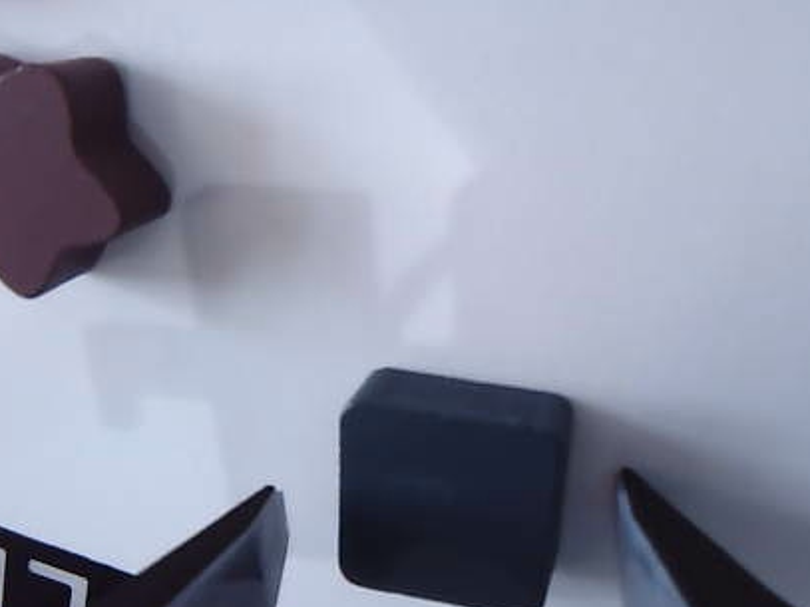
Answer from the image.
Q: How far should the jaws open to grab the cube at 452,464? Give it in centimeters. Number only.
A: 3.1
